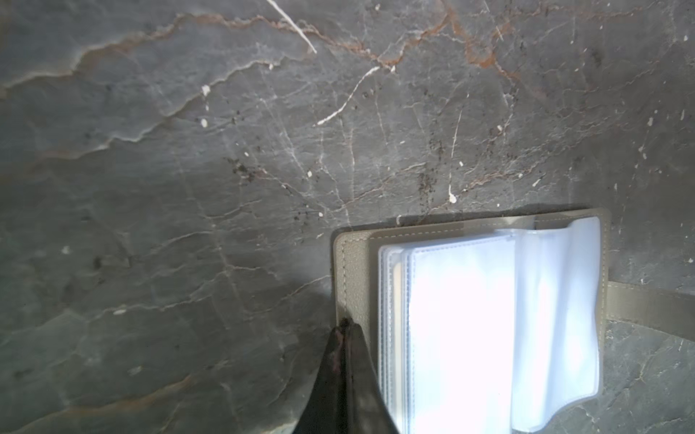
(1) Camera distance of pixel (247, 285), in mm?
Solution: Maybe 86 mm.
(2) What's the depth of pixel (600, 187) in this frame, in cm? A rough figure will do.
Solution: Close to 14 cm.
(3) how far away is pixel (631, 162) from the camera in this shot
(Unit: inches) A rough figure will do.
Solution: 6 in from the camera.
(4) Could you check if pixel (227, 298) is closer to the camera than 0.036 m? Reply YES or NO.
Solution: NO
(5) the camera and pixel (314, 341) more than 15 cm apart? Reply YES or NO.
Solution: NO
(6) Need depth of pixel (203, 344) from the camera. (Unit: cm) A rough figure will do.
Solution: Its depth is about 8 cm.
